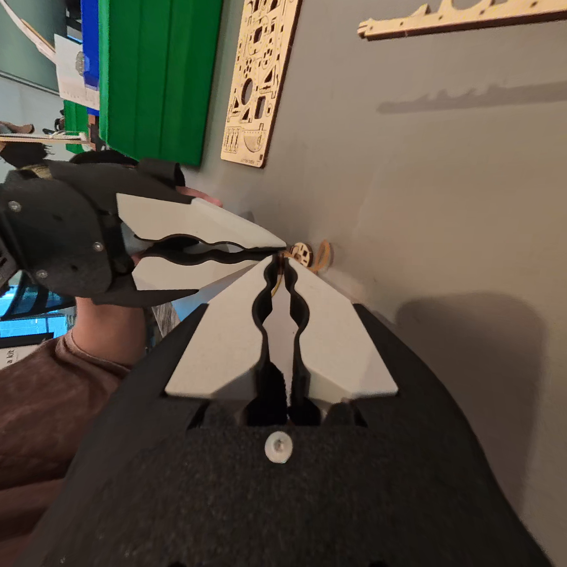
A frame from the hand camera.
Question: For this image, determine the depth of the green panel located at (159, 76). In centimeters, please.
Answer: 25 cm.

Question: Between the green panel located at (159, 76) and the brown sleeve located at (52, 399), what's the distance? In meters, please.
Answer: 0.38 m.

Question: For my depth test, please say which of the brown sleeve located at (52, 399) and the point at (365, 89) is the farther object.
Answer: The brown sleeve located at (52, 399).

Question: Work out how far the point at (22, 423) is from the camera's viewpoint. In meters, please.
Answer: 0.26 m.

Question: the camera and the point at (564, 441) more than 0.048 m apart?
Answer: Yep.

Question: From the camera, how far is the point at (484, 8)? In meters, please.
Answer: 0.07 m.

